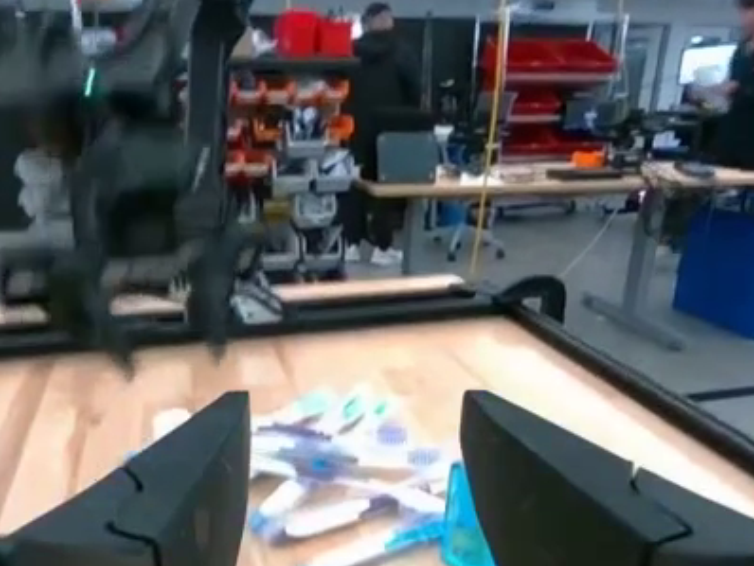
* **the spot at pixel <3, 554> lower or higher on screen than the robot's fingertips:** Lower.
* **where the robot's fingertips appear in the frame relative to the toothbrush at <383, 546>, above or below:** Above.
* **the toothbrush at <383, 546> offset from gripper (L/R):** 4.2 cm to the right.
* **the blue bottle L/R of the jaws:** Right.
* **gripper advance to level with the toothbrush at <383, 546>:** 20.5 cm.
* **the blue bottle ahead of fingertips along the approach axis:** 19.1 cm.
